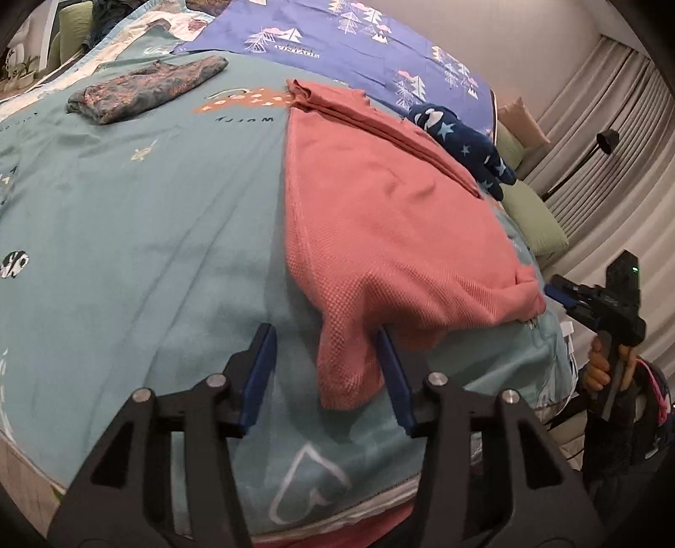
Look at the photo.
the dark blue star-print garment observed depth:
498 mm
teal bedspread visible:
yes
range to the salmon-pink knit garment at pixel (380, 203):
192 mm
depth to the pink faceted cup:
pink faceted cup not visible
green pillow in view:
yes
